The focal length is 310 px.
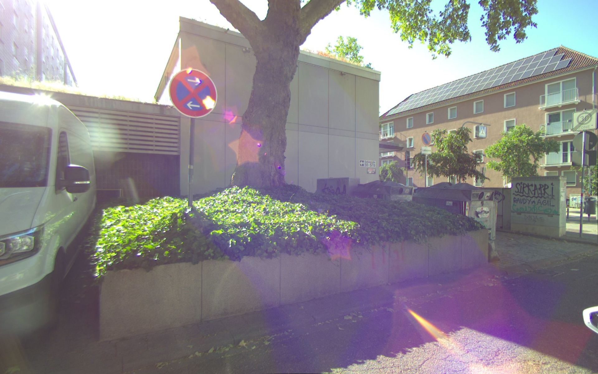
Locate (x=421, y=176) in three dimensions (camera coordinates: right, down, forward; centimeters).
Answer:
(1684, -173, 4283)

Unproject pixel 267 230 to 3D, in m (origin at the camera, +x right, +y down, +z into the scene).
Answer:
(-0.44, 0.52, 4.00)

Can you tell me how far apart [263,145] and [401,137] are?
4176 cm

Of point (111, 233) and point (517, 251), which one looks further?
point (517, 251)

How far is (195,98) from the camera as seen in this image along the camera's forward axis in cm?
404

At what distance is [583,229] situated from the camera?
412 inches

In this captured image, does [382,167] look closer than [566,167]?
No

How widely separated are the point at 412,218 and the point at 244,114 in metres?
4.86

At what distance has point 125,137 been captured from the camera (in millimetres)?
10423

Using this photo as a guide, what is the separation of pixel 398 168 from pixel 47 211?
4395 centimetres

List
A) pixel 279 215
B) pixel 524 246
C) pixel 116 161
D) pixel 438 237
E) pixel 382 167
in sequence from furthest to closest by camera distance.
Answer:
pixel 382 167 → pixel 116 161 → pixel 524 246 → pixel 438 237 → pixel 279 215

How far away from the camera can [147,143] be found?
1070cm

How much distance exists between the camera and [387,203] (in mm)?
6383

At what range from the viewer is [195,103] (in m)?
4.03

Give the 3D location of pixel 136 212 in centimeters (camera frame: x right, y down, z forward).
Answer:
(-256, 34, 476)

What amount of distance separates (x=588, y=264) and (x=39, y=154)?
9707 millimetres

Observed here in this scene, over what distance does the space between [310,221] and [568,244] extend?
834 cm

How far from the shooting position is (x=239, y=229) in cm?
397

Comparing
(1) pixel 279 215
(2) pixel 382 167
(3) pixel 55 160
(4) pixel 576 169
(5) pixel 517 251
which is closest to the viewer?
(3) pixel 55 160

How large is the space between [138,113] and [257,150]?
5.61 meters

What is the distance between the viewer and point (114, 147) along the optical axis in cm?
1023

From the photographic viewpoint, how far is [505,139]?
82.6 feet

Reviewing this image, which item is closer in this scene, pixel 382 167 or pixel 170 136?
pixel 170 136
